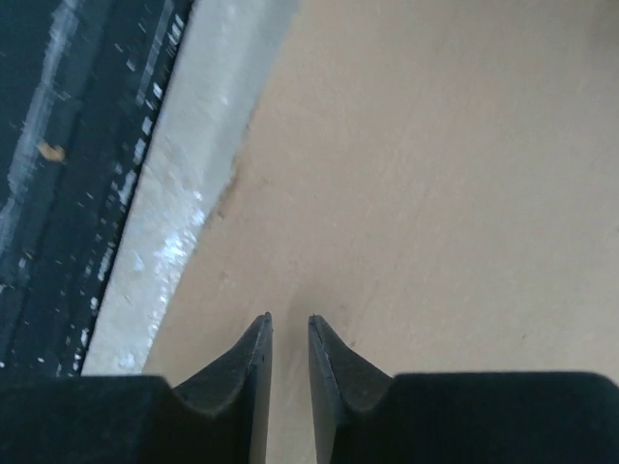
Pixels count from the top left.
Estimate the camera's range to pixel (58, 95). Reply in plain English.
Approximately 233mm.

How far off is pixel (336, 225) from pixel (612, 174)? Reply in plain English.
I get 144mm.

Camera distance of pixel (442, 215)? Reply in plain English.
I'd estimate 220mm.

